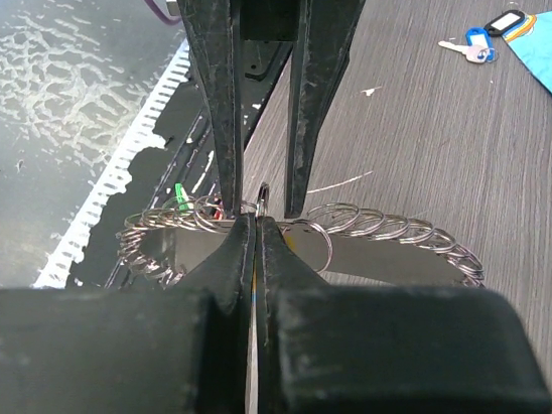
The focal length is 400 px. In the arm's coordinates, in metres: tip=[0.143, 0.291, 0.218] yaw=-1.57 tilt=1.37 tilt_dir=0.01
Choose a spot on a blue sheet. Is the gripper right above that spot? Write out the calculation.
Blue sheet: pixel (550, 41)
Spot straight below the gripper: (272, 315)
Gap right in the image ~ 0.307 m
Gap up in the image ~ 0.275 m
Image right, in the arm's axes = (cos(yaw), sin(yaw)) = (cos(-1.57), sin(-1.57)) = (0.001, -1.000)
Image up, in the arm's axes = (-sin(yaw), cos(yaw)) = (1.000, 0.001)
Move = gap right * image right + gap up * image up = 0.307 * (0.001, -1.000) + 0.275 * (1.000, 0.001) = (0.275, -0.307) m
Goal = tip + move = (0.143, 0.291) + (0.275, -0.307) = (0.418, -0.016) m
Distance to move = sqrt(0.275**2 + (-0.307)**2) = 0.412 m
Lined up (within 0.02 m)? 0.412 >= 0.02, so no
